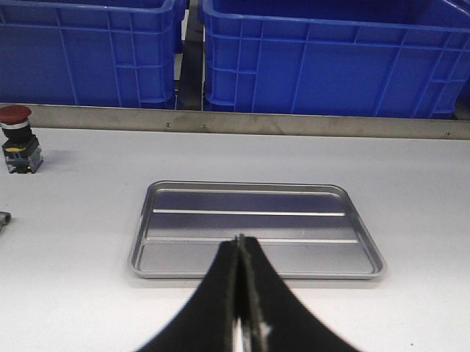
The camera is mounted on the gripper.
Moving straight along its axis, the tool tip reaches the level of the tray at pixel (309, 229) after 0.243 meters.
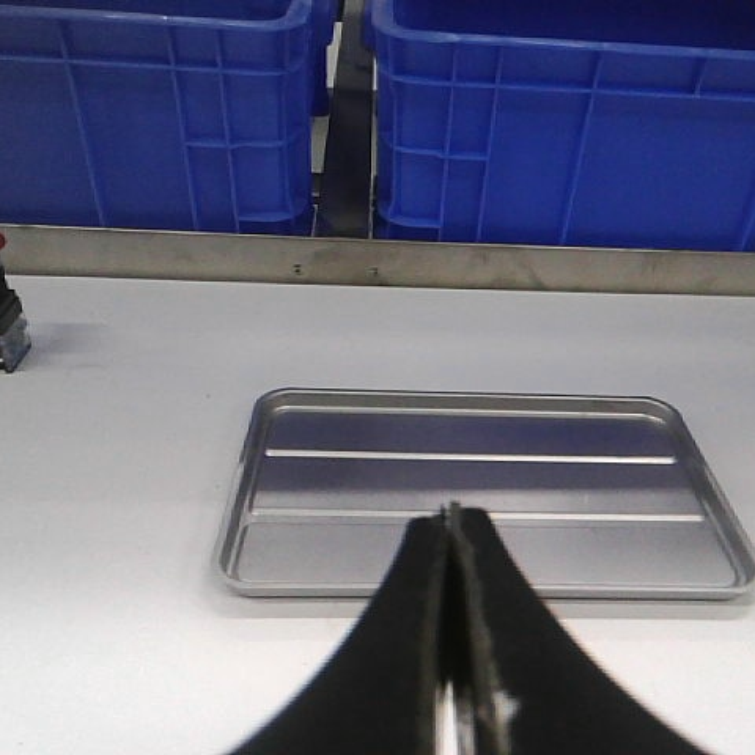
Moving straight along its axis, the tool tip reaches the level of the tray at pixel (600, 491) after 0.244 meters.
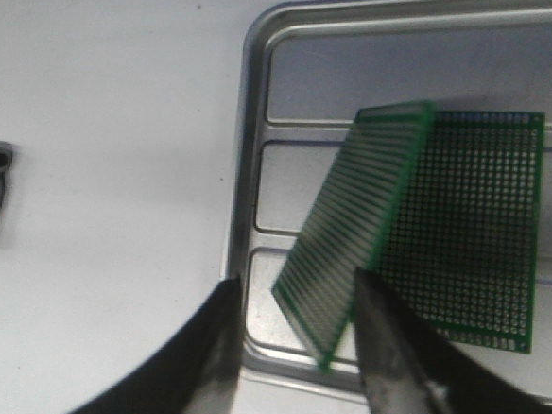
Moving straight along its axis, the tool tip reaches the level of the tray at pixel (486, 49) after 0.081 meters.
